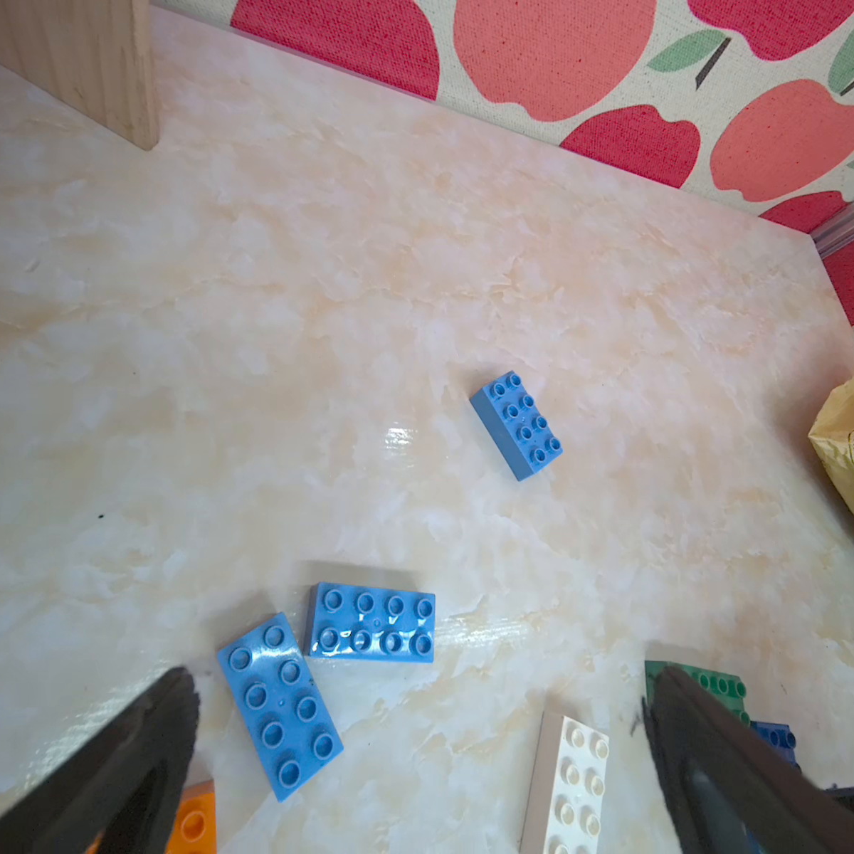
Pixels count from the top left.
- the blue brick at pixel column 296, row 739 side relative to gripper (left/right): left
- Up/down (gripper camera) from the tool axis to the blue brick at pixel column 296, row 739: down
